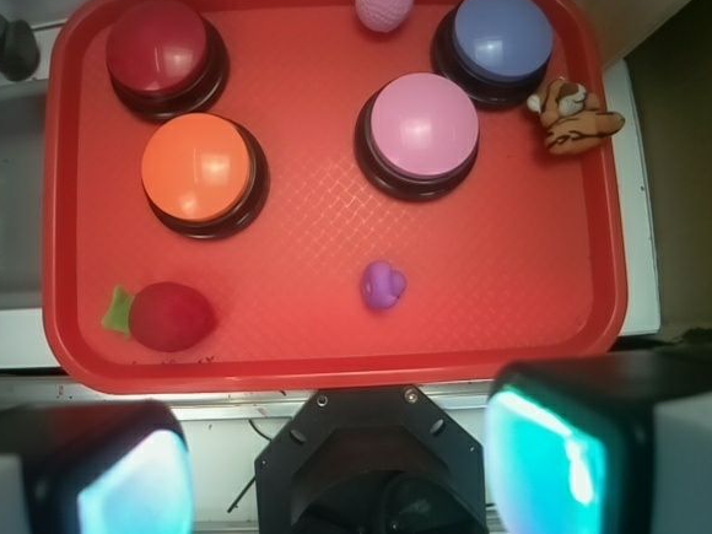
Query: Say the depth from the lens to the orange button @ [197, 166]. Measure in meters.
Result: 0.250
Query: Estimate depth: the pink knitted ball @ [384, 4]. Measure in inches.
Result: 10.5
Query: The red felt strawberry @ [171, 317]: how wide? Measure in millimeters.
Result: 42
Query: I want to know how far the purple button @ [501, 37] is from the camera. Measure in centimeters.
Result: 25.6
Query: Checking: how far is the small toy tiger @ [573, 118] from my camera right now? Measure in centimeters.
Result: 26.4
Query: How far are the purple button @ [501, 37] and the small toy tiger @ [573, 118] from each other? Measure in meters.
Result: 0.073
